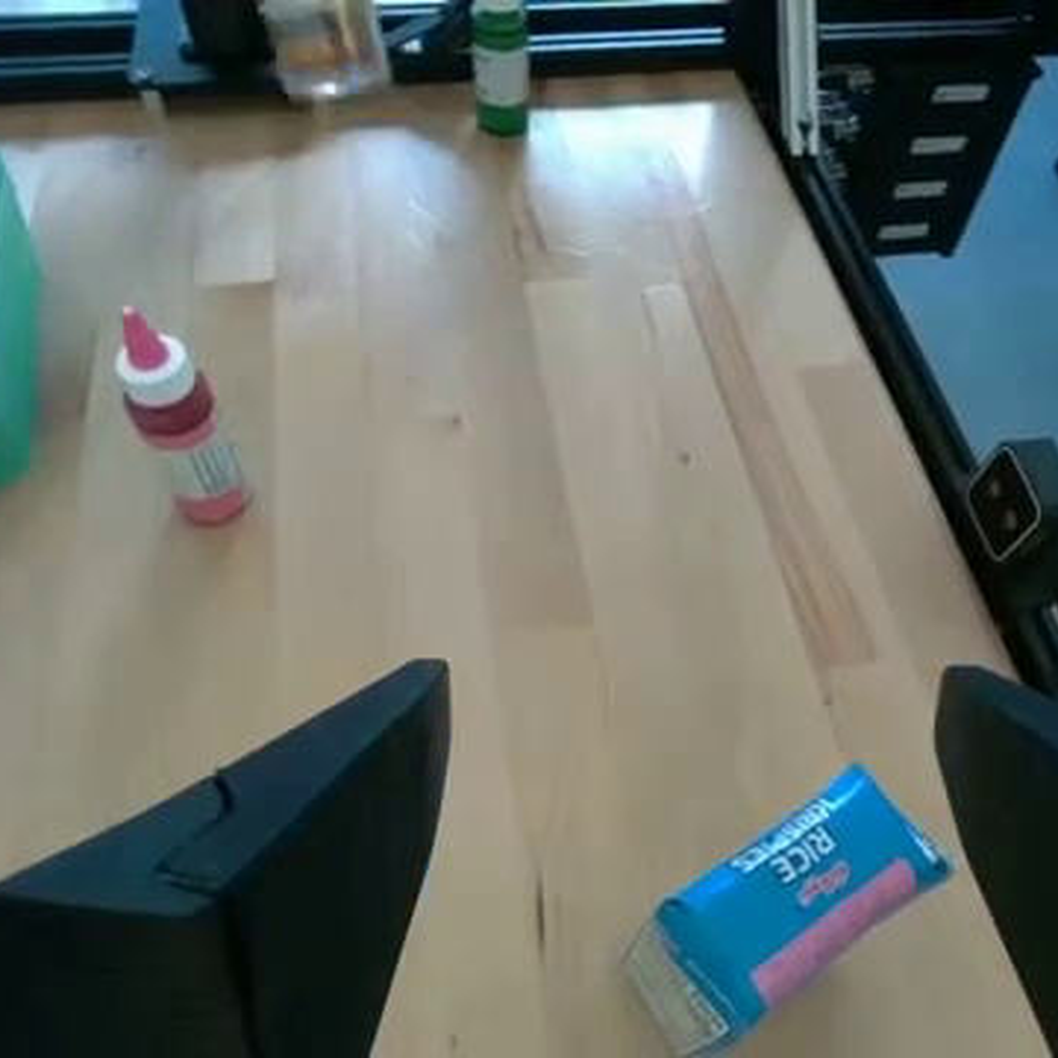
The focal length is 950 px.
Starting from the centre of the picture, which direction leads away from the blue cereal box located at [759, 924], right or left?
Left.
Would the red-capped bottle located at [166, 386] appear on the right or left if this photo were shown unmirrored?
Left.
